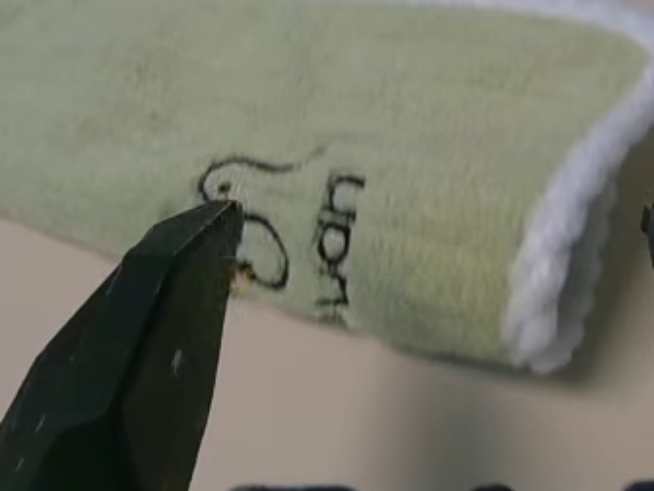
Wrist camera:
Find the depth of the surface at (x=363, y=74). 22.6 centimeters
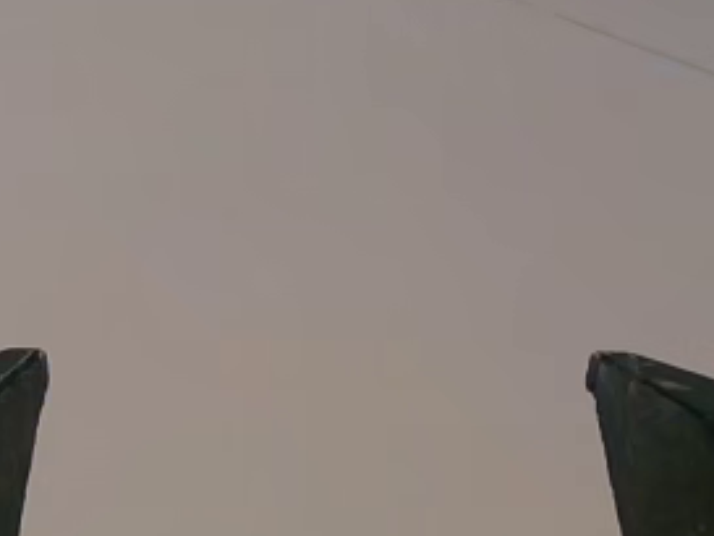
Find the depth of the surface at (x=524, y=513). 23.6 centimeters
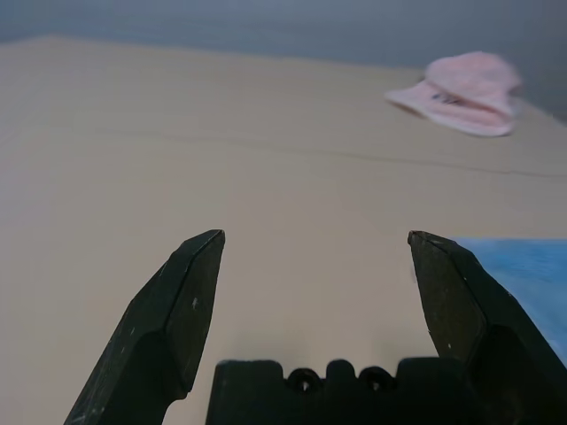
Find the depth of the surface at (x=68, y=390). 17.2 centimeters
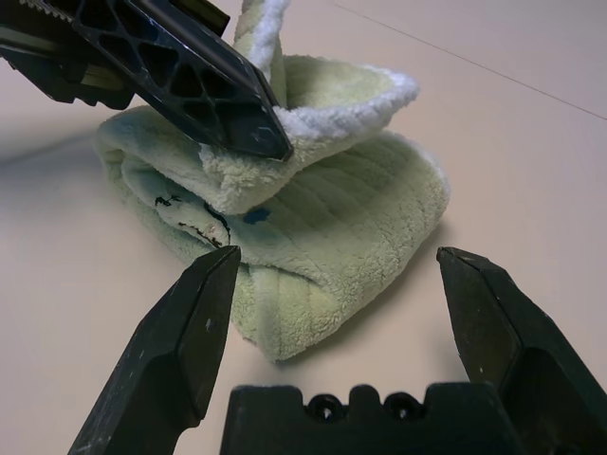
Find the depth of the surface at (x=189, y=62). 12.5 centimeters
